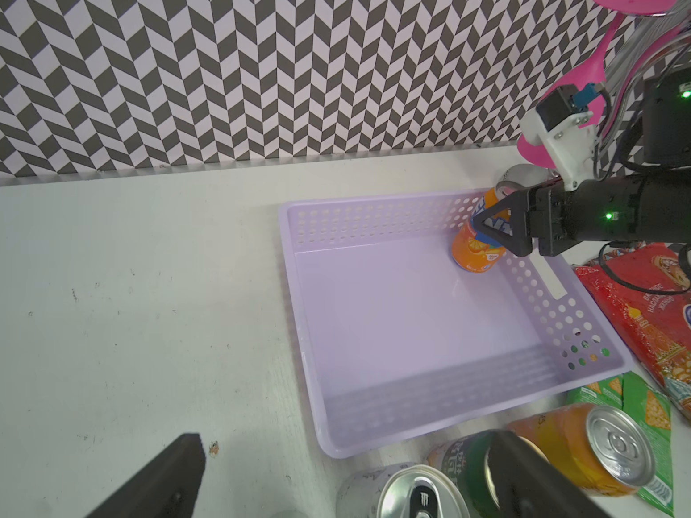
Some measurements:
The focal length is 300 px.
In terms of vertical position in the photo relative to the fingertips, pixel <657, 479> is further down.
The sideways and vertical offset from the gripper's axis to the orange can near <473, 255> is 20.2 cm to the right and 9.0 cm down.
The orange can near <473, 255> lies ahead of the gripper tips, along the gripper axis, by 32.7 cm.
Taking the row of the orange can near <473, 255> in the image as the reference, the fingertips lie below it.
